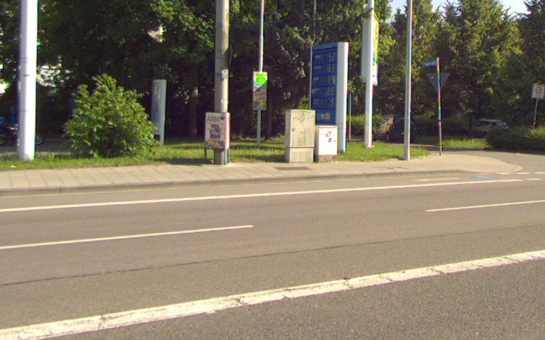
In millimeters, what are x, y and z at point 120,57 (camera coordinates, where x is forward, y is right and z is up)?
(23105, -5843, 4202)

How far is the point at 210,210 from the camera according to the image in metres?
9.19

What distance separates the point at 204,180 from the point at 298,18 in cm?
1047

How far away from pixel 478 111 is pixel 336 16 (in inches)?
905

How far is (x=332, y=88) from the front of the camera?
18.4 meters

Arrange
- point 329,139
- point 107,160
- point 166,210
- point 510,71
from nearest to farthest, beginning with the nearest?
1. point 166,210
2. point 107,160
3. point 329,139
4. point 510,71

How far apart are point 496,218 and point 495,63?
96.3ft

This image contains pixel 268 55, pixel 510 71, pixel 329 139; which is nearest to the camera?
pixel 329 139

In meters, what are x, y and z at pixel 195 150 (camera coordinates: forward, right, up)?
(16.47, -2.10, 0.53)

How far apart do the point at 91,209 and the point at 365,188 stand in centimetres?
518

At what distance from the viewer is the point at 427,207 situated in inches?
362

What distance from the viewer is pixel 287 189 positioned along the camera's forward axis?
38.6ft

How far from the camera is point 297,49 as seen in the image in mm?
20698

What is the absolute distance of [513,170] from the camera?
15.9 m

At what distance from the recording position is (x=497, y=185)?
40.1 ft

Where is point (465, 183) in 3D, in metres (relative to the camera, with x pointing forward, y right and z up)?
(12.64, 4.17, -0.28)

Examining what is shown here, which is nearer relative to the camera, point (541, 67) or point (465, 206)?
point (465, 206)

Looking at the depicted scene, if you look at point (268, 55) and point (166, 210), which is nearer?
point (166, 210)

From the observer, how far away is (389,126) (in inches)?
1481

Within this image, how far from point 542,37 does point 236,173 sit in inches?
852

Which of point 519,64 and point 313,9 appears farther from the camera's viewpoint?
point 519,64

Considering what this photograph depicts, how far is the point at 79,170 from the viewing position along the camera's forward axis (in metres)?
13.3

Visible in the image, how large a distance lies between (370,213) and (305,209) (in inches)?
40.5
